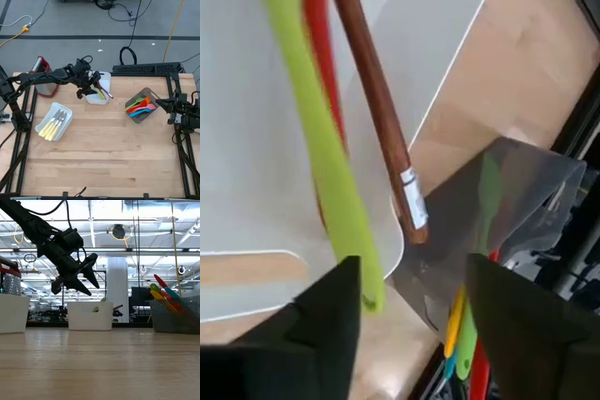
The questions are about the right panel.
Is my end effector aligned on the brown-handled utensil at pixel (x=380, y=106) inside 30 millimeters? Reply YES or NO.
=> NO
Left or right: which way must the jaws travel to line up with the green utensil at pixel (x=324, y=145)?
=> left
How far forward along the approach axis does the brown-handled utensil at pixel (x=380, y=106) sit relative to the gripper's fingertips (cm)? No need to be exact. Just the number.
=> 6
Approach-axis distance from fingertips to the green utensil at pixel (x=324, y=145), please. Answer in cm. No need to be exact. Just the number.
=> 4
